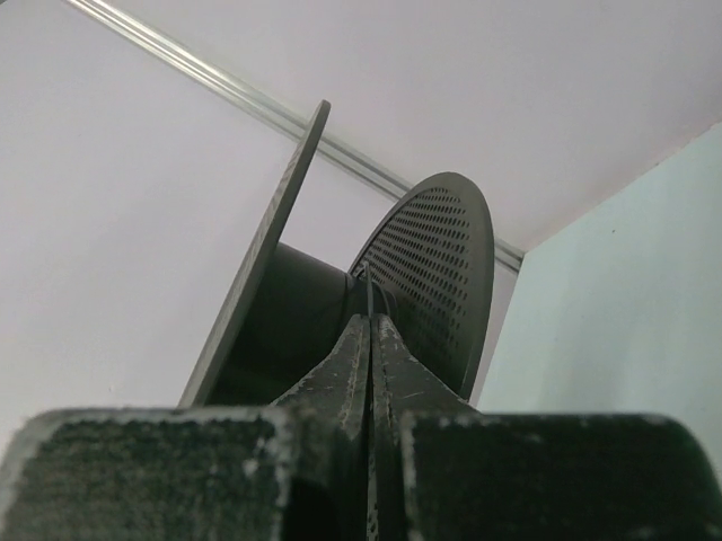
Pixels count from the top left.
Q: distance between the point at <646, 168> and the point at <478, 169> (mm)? Going straight from the point at <646, 168> to the point at <478, 169> covers 232 mm.
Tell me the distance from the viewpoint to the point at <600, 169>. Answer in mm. The point at <600, 169> has a depth from the camera of 657 mm.
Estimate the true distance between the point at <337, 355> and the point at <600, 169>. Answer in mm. The segment joining the point at <337, 355> and the point at <600, 169> has a length of 661 mm.
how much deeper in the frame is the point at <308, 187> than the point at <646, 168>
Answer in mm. The range offset of the point at <308, 187> beyond the point at <646, 168> is 194 mm.
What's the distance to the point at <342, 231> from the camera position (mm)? The distance between the camera and the point at <342, 231> comes out to 813 mm.
